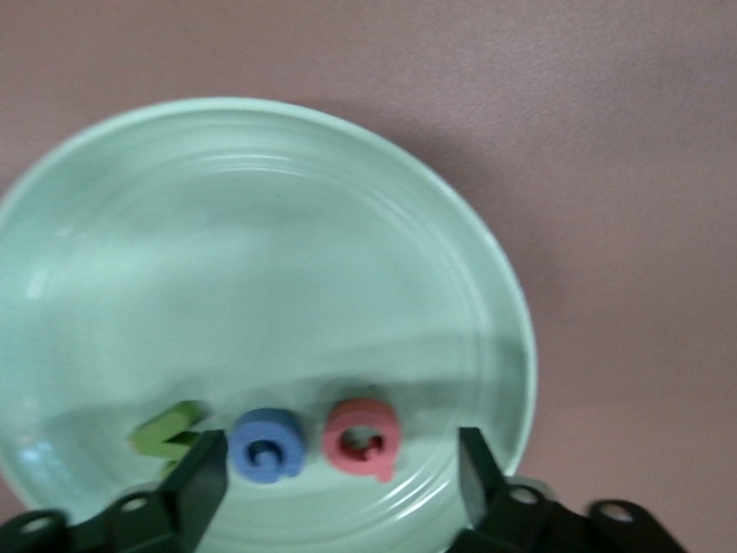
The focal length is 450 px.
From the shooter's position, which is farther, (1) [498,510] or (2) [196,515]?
(2) [196,515]

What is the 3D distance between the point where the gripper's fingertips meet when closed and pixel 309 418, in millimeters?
25

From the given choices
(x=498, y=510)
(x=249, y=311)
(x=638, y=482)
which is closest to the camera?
(x=498, y=510)

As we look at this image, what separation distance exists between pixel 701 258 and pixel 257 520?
0.687ft

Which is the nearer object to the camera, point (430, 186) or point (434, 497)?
point (430, 186)

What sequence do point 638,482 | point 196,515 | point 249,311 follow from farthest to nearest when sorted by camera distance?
point 638,482 > point 249,311 > point 196,515

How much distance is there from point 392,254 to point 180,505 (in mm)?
100

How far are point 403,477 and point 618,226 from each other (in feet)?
0.432

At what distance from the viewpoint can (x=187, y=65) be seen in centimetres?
14.9

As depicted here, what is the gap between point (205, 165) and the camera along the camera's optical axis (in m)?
0.151

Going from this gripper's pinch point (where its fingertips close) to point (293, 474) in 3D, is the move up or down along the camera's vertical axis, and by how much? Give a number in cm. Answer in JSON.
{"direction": "down", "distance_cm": 2.1}

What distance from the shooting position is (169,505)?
11.4 cm

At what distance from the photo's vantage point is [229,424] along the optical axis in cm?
18.4

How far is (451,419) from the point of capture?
180 mm

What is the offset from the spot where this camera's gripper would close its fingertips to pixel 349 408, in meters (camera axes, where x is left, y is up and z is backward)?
(-0.002, 0.008, -0.012)

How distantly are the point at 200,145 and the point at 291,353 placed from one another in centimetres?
8.2

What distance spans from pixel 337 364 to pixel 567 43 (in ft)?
0.455

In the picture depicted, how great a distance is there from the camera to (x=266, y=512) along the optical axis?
0.639 feet

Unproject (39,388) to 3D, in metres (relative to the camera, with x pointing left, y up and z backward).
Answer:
(0.128, -0.043, -0.171)

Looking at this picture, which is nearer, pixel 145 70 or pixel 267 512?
pixel 145 70

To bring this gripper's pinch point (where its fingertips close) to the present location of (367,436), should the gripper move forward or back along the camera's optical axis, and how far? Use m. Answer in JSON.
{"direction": "forward", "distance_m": 0.021}

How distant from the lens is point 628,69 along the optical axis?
14.6 cm

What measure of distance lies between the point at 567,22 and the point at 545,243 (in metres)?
0.073

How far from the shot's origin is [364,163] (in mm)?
146

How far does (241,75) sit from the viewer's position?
15.0cm

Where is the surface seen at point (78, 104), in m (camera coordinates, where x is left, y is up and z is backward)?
(0.102, 0.061, -0.154)

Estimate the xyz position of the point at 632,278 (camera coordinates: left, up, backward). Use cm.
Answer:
(-9.8, 0.0, -16.6)
